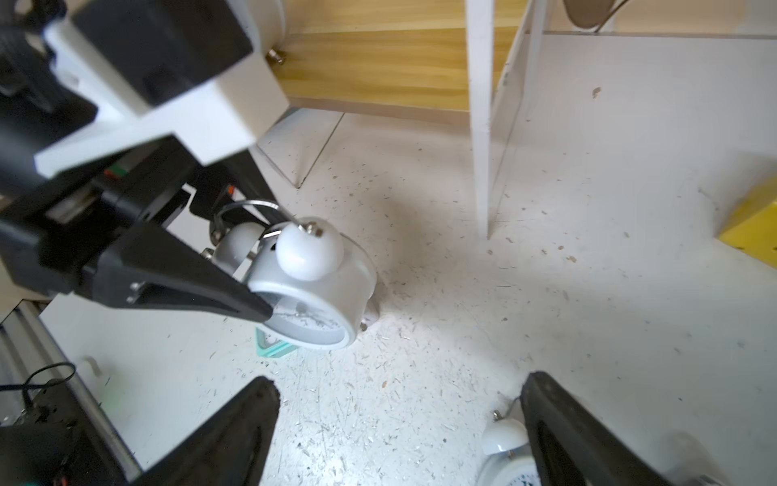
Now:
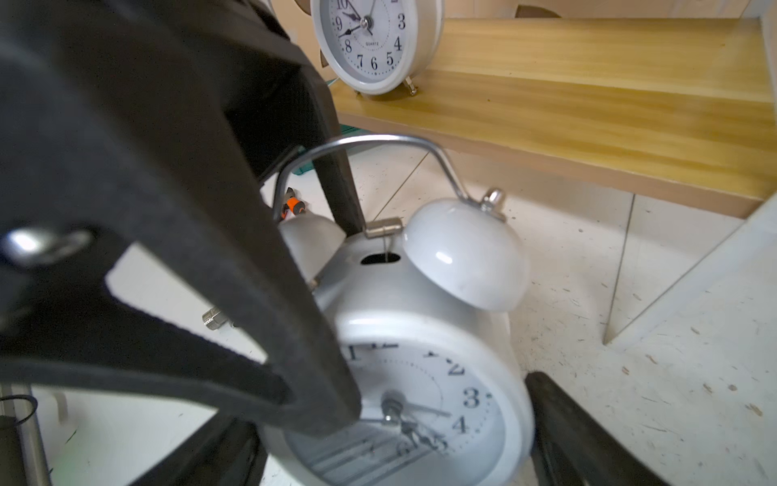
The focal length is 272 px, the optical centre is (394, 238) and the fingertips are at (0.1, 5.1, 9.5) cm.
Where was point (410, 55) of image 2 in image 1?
[256, 35]
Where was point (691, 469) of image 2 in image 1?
[522, 306]
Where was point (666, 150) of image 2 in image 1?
[434, 82]
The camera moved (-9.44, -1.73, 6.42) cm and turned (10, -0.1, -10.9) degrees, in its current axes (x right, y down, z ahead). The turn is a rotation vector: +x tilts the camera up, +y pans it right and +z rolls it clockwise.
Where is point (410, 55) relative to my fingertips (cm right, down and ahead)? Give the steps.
In image 1: (256, 35)
Lens distortion: small
Corrected for the turn = (256, 35) rotated by (-10, 0.1, 10.9) degrees = (304, 82)
Parallax in x = 304 - 410 = -106 px
Pixels from centre = 304 - 394 = -90 px
Depth = (focal length * move right - pixels from centre * move ahead) / parallax = (272 * (-9.44) - (-90) * 6.42) / (-106) = (-2567.68 - (-577.8)) / (-106) = -1989.88 / (-106) = 18.8 cm
Right of the camera ≈ 1.0 cm
Down from the camera ≈ -11.8 cm
From the fingertips = (right, down, depth) - fingertips = (1.0, -11.8, 18.8) - (0.1, 5.1, 9.5) = (0.9, -16.9, 9.3) cm
If I closed now, would that point be between the fingertips? no
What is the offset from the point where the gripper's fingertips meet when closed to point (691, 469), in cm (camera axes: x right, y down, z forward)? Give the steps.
In image 1: (522, 306)
Lens distortion: small
Corrected for the turn = (522, 306) rotated by (-10, 0.1, 10.9) degrees = (511, 385)
Parallax in x = 511 - 691 = -180 px
Pixels from centre = 511 - 394 = 117 px
Depth = (focal length * move right - pixels from centre * move ahead) / parallax = (272 * (-9.44) - 117 * 6.42) / (-180) = (-2567.68 - 751.14) / (-180) = -3318.82 / (-180) = 18.4 cm
Right of the camera ≈ 20.1 cm
Down from the camera ≈ 14.7 cm
From the fingertips = (right, down, depth) - fingertips = (20.1, 14.7, 18.4) - (0.1, 5.1, 9.5) = (20.0, 9.6, 8.9) cm
If I closed now, would that point be between the fingertips? no
